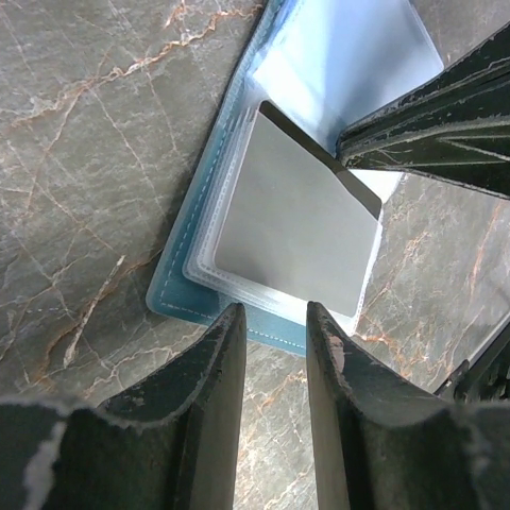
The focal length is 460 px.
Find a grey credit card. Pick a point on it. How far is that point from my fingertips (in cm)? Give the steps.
Where the fingertips would meet: at (274, 314), depth ≈ 14.9 cm
Grey credit card: at (300, 233), depth ≈ 16.4 cm
Forward = object depth - fingertip depth = 16.4 - 14.9 = 1.5 cm
Right of the fingertips ≈ 0.9 cm
Down from the fingertips ≈ -2.7 cm
Straight-line distance = √(forward² + right² + down²) = √(1.5² + 0.9² + (-2.7)²) = 3.2 cm
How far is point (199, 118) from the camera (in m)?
0.14
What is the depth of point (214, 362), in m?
0.09
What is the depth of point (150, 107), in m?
0.13
